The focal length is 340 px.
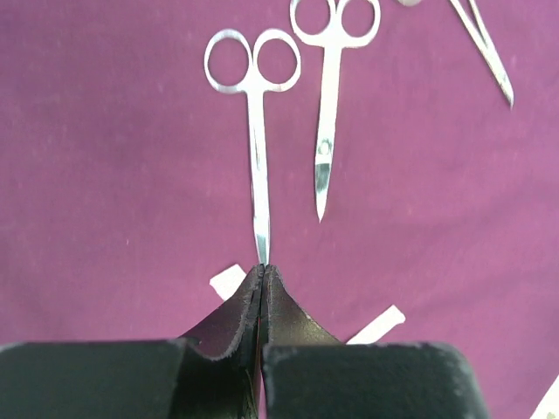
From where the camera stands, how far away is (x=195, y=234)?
22.8 cm

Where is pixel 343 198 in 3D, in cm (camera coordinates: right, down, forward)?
(4.0, -0.9, 23.4)

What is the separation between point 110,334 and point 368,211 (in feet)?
0.677

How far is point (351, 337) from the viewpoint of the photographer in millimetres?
279

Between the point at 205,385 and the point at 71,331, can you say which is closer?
the point at 205,385

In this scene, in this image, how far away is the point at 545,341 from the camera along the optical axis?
32.1 centimetres

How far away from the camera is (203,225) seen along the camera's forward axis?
22.6 cm

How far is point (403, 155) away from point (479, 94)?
0.062m

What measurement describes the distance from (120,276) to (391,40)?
0.230m

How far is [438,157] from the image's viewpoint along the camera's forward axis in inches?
9.19

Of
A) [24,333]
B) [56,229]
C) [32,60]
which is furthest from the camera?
[24,333]

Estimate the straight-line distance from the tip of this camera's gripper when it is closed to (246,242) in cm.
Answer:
8.9

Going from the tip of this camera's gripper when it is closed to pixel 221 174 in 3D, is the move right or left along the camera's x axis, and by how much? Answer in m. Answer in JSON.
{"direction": "left", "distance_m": 0.032}

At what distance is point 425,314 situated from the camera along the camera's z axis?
0.284 m

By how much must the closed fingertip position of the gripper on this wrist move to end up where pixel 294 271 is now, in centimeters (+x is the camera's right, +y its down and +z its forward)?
(1.5, 1.9, 10.1)

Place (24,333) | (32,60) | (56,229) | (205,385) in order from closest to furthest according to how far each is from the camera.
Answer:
(205,385) → (32,60) → (56,229) → (24,333)

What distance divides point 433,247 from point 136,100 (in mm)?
228

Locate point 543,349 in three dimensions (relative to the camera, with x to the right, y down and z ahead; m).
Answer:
(0.249, 0.132, 0.324)

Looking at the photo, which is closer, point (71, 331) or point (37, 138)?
point (37, 138)

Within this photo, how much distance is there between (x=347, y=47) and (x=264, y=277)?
148 millimetres

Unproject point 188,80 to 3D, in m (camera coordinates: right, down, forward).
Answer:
(-0.055, -0.075, 0.193)

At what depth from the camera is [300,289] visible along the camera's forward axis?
255 mm

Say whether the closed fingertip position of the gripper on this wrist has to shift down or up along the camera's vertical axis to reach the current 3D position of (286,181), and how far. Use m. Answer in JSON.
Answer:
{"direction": "up", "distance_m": 0.045}

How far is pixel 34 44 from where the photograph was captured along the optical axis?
0.575 feet

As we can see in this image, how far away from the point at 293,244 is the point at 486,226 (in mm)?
150

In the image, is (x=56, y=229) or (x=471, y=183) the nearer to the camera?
(x=56, y=229)

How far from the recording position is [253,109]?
204 mm
